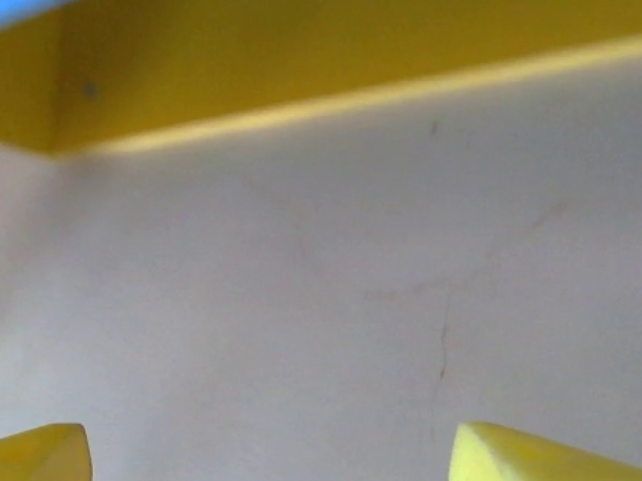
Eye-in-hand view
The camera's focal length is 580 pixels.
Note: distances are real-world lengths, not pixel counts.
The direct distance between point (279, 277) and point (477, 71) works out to 12cm.
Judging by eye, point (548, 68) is 23cm from the camera.
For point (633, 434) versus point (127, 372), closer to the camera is point (633, 434).
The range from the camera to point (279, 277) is 27cm.
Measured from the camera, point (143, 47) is 32cm away.
